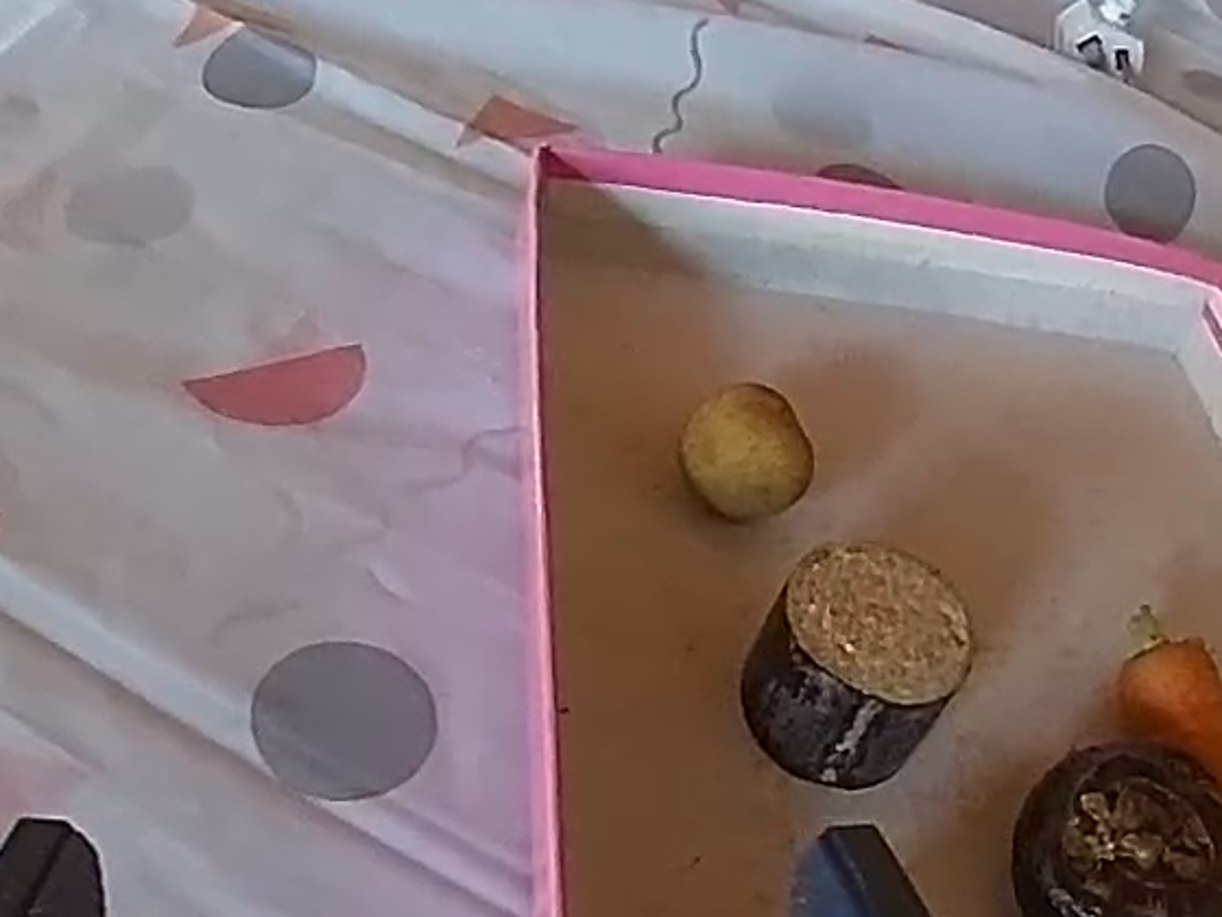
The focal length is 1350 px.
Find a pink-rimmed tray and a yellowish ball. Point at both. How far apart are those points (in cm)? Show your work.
Pink-rimmed tray: at (550, 715), depth ≈ 19.2 cm
Yellowish ball: at (747, 453), depth ≈ 24.5 cm
Offset across the image ≈ 5.7 cm
Depth offset = 24.5 − 19.2 = 5.3 cm
Straight-line distance = √(offset across the image² + depth offset²) = √(5.7² + 5.3²) = 7.8 cm
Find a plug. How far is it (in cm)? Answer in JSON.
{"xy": [1096, 38], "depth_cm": 40.5}
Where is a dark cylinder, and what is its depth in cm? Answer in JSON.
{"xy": [856, 660], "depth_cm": 20.7}
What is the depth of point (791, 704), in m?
0.215
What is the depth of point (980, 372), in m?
0.301
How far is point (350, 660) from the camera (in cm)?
23.0
